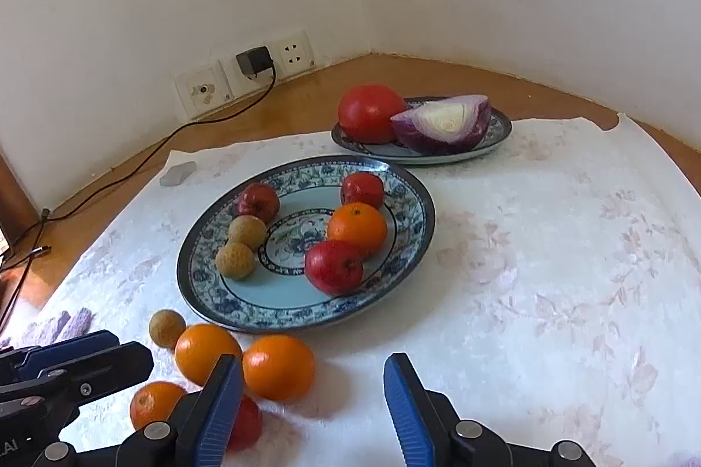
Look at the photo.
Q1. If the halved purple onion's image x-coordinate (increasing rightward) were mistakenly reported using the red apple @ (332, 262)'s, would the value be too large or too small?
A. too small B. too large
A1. A

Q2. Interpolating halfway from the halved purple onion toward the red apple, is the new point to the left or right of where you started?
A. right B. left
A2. B

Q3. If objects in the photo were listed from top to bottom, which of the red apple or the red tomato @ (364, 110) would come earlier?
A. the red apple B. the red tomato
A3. B

